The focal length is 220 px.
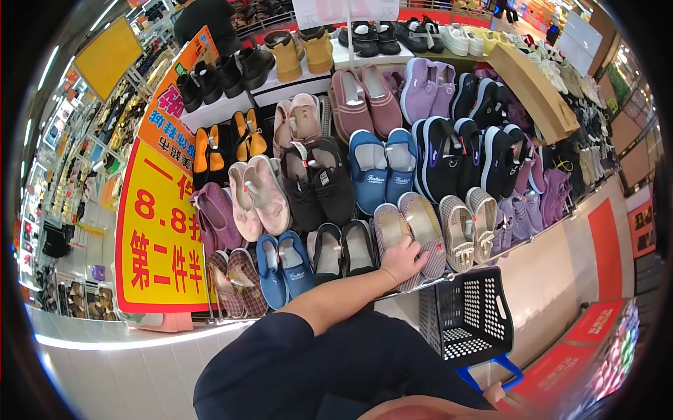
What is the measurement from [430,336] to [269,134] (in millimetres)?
1169

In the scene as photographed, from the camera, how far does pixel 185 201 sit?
61.3 centimetres

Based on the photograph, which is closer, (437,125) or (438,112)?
(437,125)

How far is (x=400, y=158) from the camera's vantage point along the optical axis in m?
0.586

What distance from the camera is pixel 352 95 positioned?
564 mm

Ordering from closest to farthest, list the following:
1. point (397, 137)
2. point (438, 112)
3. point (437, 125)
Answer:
point (437, 125), point (397, 137), point (438, 112)

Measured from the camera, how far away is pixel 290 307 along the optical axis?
0.341 meters

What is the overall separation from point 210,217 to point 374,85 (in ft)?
2.097

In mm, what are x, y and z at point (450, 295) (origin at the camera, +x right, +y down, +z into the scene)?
(718, 562, 1211)

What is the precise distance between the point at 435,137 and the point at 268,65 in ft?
1.978

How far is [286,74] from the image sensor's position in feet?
1.883

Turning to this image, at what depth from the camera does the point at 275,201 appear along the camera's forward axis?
58.9cm

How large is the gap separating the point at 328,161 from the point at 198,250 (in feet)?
1.790

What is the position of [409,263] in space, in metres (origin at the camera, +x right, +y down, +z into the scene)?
(0.162, 0.128, 0.492)

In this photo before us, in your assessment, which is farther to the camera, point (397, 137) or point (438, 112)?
point (438, 112)

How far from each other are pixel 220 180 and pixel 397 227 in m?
0.717

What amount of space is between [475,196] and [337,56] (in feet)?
2.086

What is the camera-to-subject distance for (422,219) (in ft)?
1.791

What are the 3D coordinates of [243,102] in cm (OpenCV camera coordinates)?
(-35.6, -38.7, 65.3)

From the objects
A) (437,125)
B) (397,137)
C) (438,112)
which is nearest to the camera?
(437,125)

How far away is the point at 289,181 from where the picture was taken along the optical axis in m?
0.529

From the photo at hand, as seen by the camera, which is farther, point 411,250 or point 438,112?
point 438,112

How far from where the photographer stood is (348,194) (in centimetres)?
54.8
